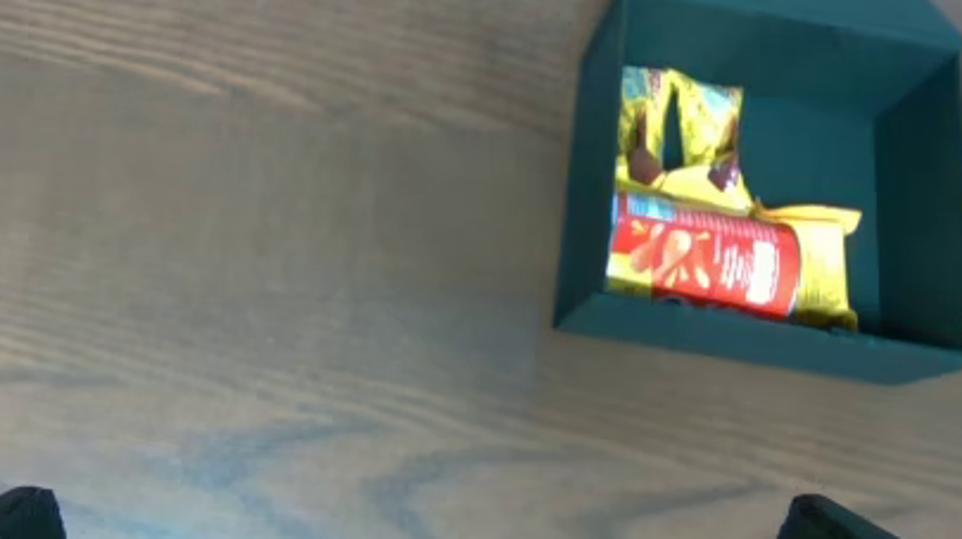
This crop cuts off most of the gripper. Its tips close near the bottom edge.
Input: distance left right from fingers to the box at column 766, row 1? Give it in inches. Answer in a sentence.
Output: Laterally, the box at column 766, row 1 lies away from the gripper tips by 7.7 in to the right.
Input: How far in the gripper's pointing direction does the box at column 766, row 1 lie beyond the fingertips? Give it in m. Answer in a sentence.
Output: Measured along the approach axis, the fingertips are short of the box at column 766, row 1 by 0.378 m.
